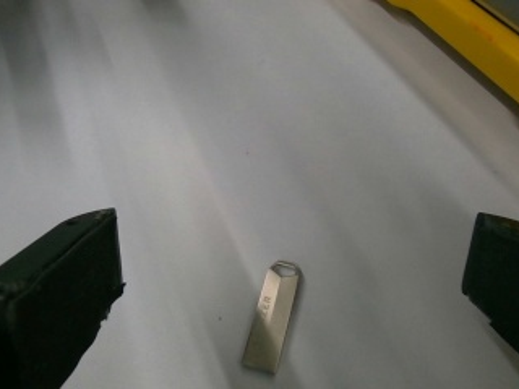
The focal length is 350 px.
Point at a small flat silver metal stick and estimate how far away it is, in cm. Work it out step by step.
Position in the image: (271, 316)
Edge pixels: (255, 312), (290, 321)
Apparent size = √((290 - 255)² + (321 - 312)²) = 36 px
Real size ≈ 1.3 cm
Depth = focal length × real size / apparent size = 350 × 1.3 / 36 = 12.6 cm
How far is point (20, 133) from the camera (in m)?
0.19
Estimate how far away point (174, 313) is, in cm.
13.3
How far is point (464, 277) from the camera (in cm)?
8.8
